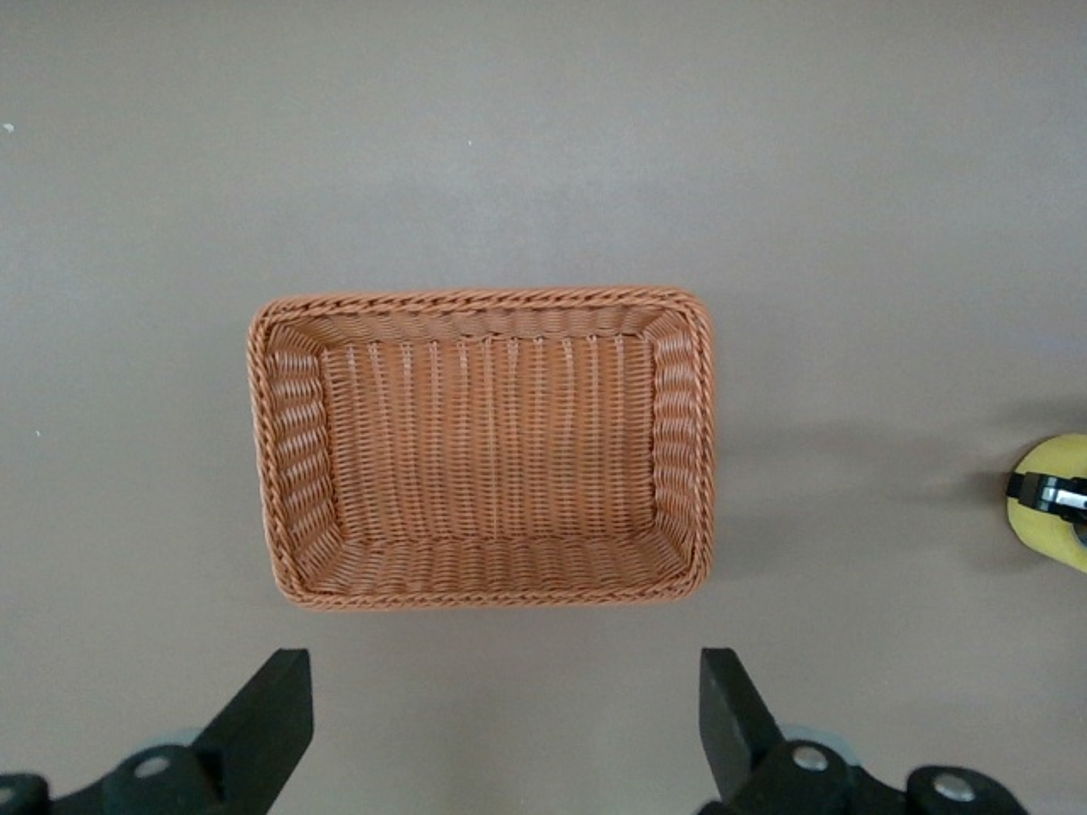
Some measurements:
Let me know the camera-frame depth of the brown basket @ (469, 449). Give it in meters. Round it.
0.55 m

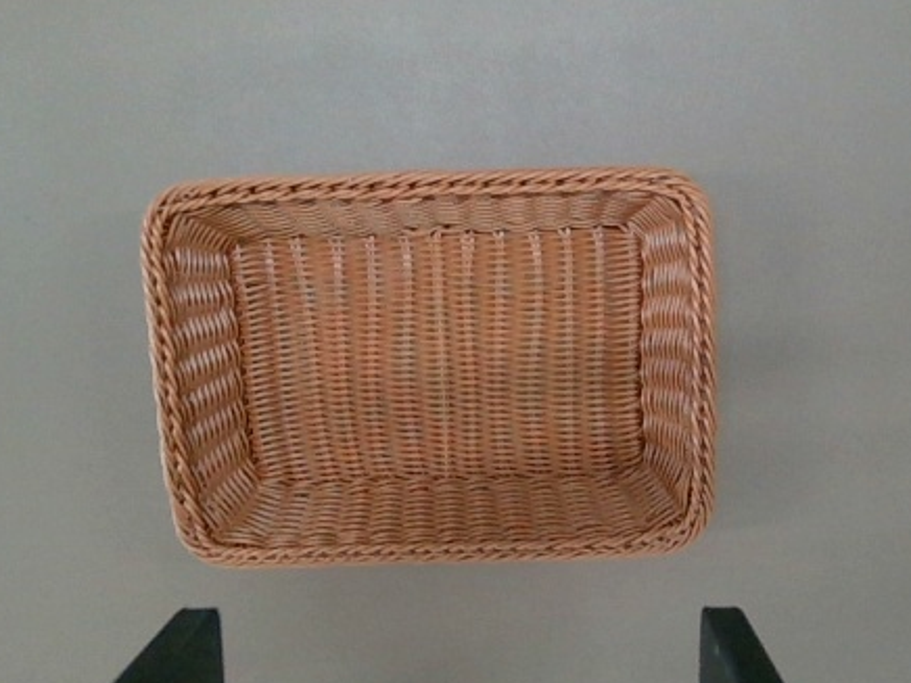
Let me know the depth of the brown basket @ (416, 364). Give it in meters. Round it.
0.55 m

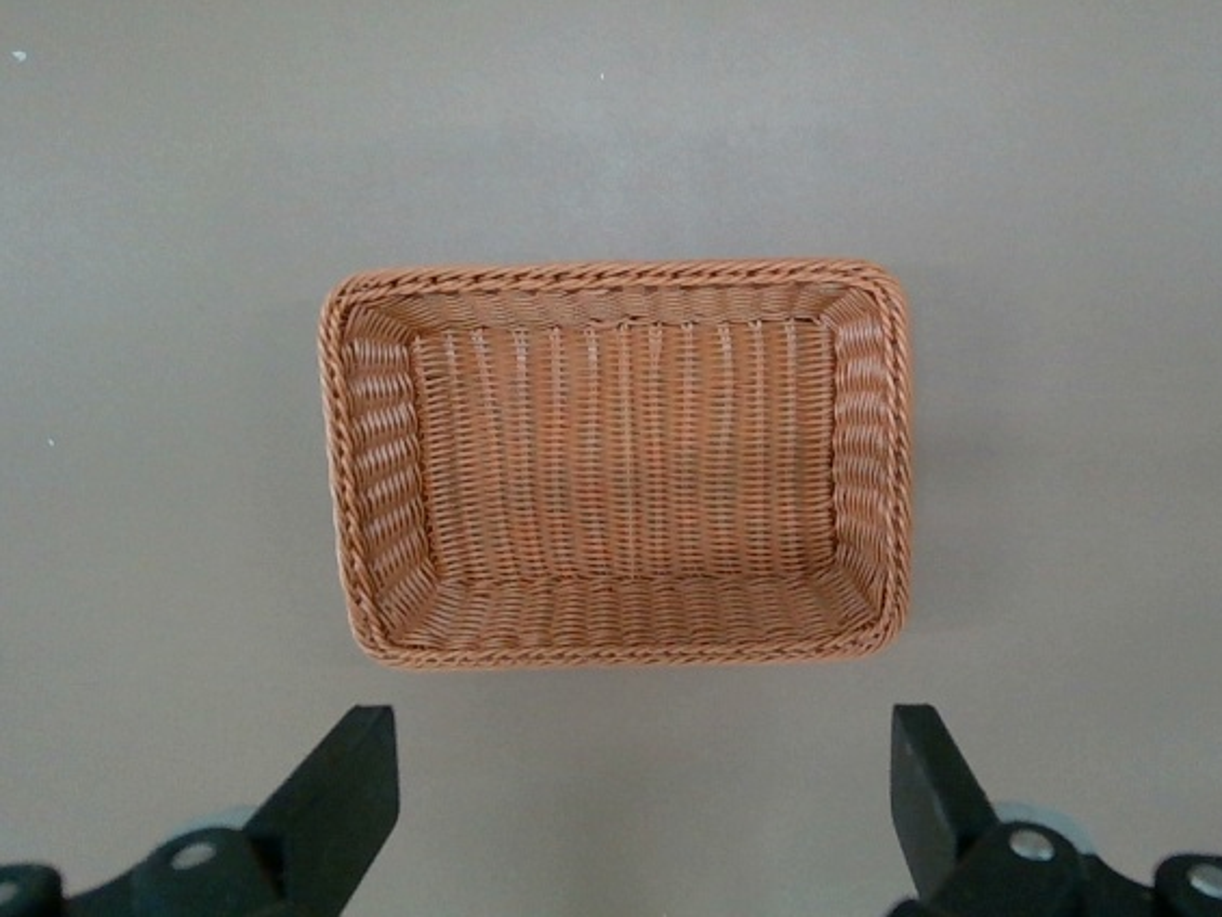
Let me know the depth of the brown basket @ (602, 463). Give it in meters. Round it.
0.55 m

